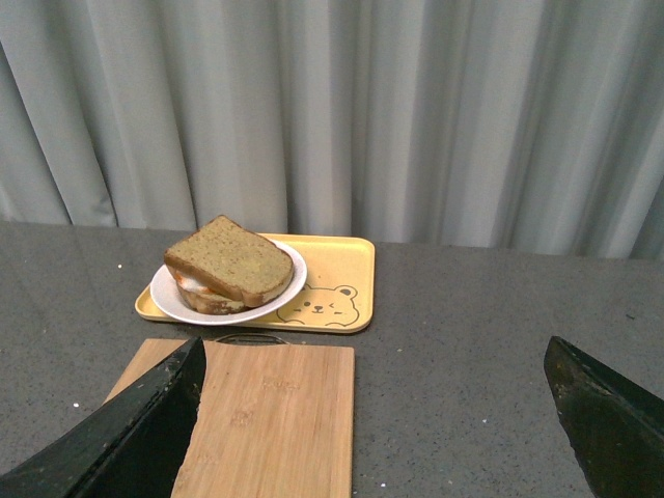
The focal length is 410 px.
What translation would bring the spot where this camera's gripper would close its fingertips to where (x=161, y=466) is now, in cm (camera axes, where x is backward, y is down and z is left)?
(2.1, 1.9, 4.1)

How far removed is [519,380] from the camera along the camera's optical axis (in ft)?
1.448

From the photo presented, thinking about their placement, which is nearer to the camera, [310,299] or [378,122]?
[310,299]

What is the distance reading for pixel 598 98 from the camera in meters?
0.566

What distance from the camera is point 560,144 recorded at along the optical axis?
622 mm

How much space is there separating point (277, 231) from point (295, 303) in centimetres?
20.2

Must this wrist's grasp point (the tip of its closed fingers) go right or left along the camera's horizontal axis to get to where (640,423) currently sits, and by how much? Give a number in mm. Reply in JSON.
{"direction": "right", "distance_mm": 46}

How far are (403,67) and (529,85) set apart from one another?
0.179 metres

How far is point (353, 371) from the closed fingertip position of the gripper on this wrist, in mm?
330

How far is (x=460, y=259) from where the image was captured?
664mm

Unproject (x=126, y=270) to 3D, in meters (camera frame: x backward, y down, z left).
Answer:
(-0.638, 0.025, 0.320)

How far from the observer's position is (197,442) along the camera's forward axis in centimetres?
36.3

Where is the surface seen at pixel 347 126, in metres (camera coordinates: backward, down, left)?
(-0.629, -0.195, -0.022)

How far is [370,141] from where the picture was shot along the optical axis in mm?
658

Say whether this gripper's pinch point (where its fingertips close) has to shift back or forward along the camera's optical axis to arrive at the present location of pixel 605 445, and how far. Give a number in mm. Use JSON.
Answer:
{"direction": "back", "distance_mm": 20}

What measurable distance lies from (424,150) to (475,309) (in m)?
0.259

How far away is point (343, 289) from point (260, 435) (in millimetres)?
256

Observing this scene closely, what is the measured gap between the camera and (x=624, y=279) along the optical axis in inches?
24.12

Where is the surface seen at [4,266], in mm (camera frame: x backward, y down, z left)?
(-648, 19, 519)

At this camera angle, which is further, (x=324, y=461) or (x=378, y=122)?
(x=378, y=122)

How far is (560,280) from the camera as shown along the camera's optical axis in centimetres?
60.9

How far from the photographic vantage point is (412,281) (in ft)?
1.994

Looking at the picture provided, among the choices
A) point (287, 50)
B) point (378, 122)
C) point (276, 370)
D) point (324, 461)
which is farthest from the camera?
point (378, 122)

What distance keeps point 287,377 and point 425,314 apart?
21.1 centimetres

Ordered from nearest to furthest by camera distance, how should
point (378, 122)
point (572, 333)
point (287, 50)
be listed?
point (572, 333) < point (287, 50) < point (378, 122)

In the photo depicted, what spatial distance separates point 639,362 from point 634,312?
104 mm
